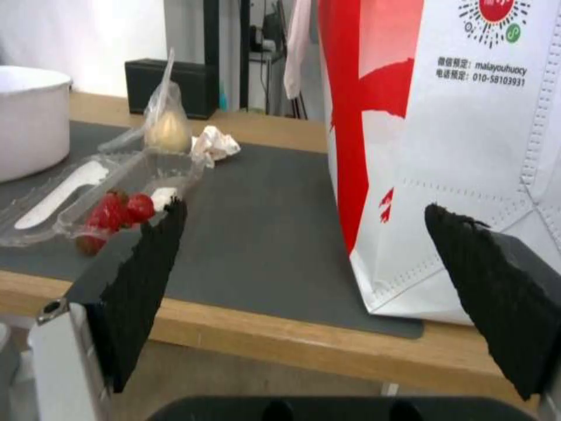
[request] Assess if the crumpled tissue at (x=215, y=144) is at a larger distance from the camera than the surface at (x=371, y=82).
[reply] yep
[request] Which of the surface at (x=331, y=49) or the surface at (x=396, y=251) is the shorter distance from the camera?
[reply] surface at (x=396, y=251)
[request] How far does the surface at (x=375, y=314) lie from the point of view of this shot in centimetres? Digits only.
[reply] 25.3
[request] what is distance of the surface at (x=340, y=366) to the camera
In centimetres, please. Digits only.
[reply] 23.6
